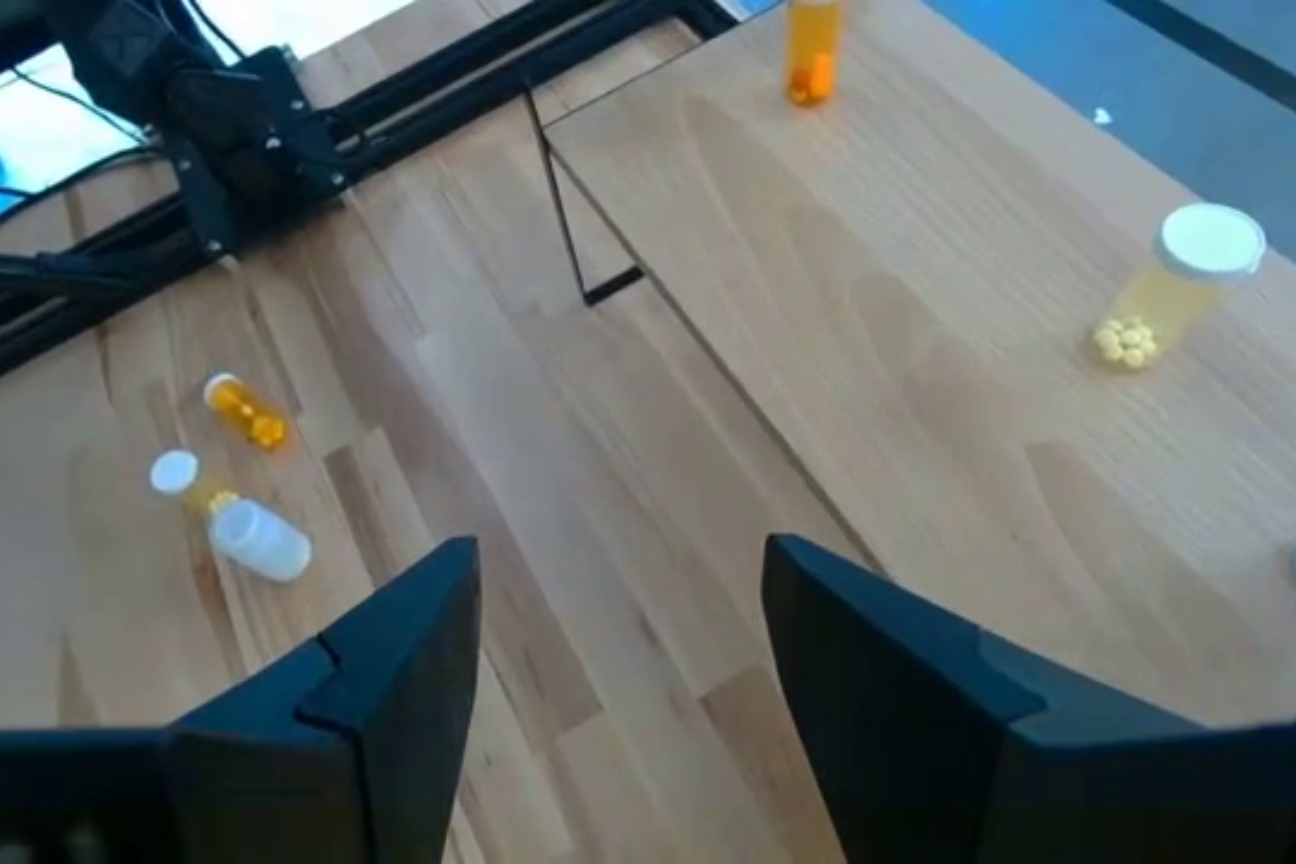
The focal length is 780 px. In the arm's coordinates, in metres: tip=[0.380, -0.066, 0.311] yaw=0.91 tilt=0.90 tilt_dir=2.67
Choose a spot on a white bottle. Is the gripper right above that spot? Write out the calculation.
White bottle: at (253, 536)
Going straight down, the gripper lands at: (727, 789)
Error right in the picture ≈ -0.244 m
Error up in the picture ≈ 0.125 m
Picture right, in the arm's axes = (cos(yaw), sin(yaw)) = (cos(0.91), sin(0.91)) = (0.614, 0.790)
Picture up, in the arm's axes = (-sin(yaw), cos(yaw)) = (-0.790, 0.614)
Move = error right × picture right + error up × picture up = -0.244 × (0.614, 0.790) + 0.125 × (-0.790, 0.614) = (-0.249, -0.116) m
Target = tip + move = (0.380, -0.066) + (-0.249, -0.116) = (0.131, -0.182) m
Distance to move = √((-0.249)² + (-0.116)²) = 0.275 m
Lined up (within 0.02 m)? 0.275 ≥ 0.02, so no
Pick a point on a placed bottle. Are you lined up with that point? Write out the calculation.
Placed bottle: at (1208, 248)
Going straight down, the gripper lands at: (727, 789)
Error right in the picture ≈ 0.163 m
Error up in the picture ≈ 0.127 m
Picture right, in the arm's axes = (cos(yaw), sin(yaw)) = (cos(0.91), sin(0.91)) = (0.614, 0.790)
Picture up, in the arm's axes = (-sin(yaw), cos(yaw)) = (-0.790, 0.614)
Move = error right × picture right + error up × picture up = 0.163 × (0.614, 0.790) + 0.127 × (-0.790, 0.614) = (0.000, 0.207) m
Target = tip + move = (0.380, -0.066) + (0.000, 0.207) = (0.380, 0.141) m
Distance to move = √(0.000² + 0.207²) = 0.207 m
Lined up (within 0.02 m)? 0.207 ≥ 0.02, so no
